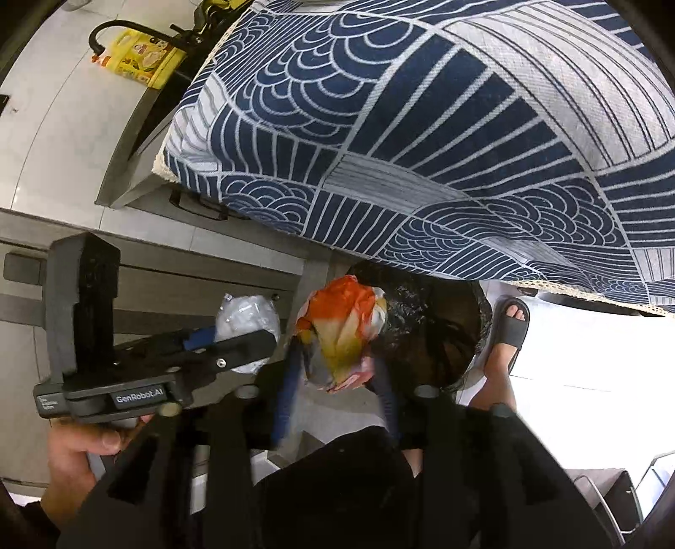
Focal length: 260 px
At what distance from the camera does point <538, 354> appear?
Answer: Approximately 64.3 cm
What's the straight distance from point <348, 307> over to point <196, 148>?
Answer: Approximately 13.4 cm
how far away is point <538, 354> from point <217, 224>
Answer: Approximately 113.9 cm
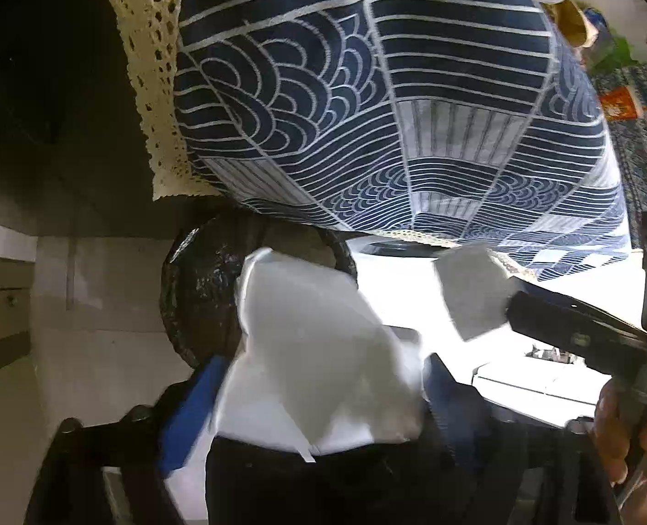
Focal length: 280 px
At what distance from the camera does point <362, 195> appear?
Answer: Approximately 23.5 cm
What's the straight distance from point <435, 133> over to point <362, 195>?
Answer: Approximately 9.4 cm
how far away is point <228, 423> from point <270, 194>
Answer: Approximately 15.7 cm
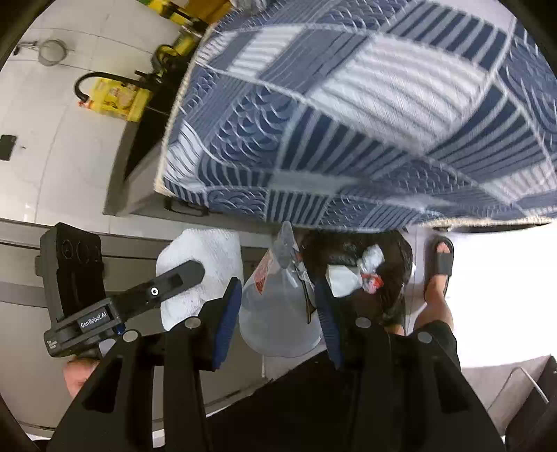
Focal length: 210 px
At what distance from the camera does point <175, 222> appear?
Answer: Approximately 77.0 cm
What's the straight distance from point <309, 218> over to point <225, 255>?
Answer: Approximately 15.5 cm
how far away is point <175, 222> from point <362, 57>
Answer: Approximately 81.7 cm
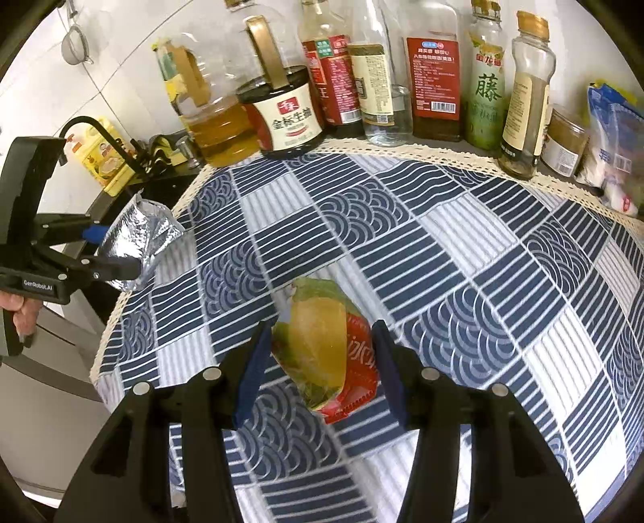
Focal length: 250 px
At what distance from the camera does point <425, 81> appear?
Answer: Approximately 20.4 cm
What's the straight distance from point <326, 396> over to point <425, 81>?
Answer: Approximately 31.3 cm
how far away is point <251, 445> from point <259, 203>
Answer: Approximately 25.1 cm
